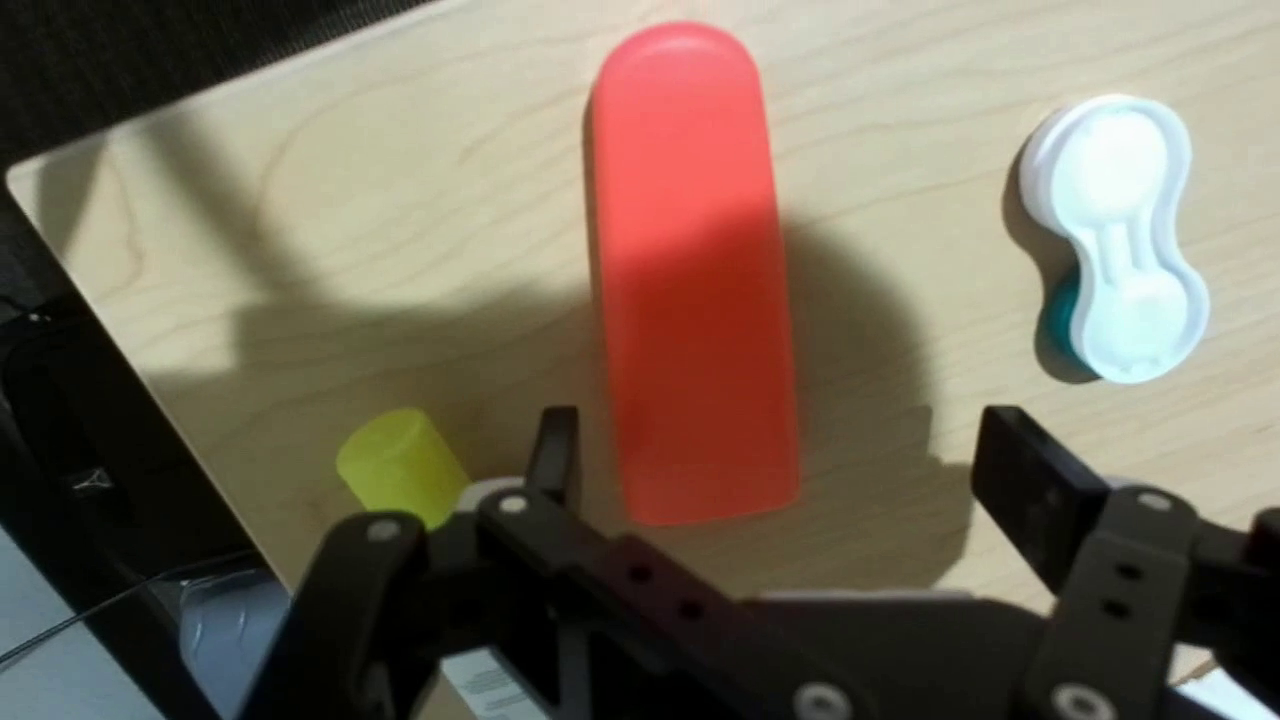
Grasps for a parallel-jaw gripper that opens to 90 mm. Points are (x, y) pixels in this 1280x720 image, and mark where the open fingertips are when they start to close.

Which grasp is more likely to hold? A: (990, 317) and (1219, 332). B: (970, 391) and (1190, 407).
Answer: A

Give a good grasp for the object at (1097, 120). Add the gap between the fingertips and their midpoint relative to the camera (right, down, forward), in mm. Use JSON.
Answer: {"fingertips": [[995, 281], [1205, 197]], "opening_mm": 50, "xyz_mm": [105, -28, 170]}

